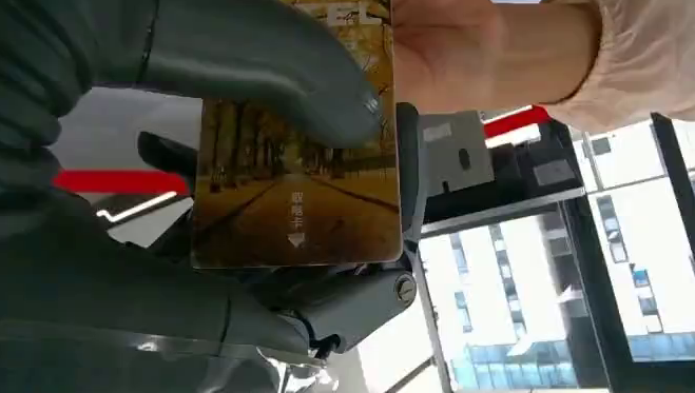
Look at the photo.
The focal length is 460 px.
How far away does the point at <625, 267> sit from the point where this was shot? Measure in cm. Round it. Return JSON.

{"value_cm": 260}

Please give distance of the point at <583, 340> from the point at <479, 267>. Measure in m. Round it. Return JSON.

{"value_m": 0.80}

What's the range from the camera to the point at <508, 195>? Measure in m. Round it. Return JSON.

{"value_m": 0.85}

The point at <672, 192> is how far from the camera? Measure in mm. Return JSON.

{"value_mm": 2473}

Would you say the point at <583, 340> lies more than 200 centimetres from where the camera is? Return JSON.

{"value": true}

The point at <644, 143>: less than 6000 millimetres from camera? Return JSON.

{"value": true}

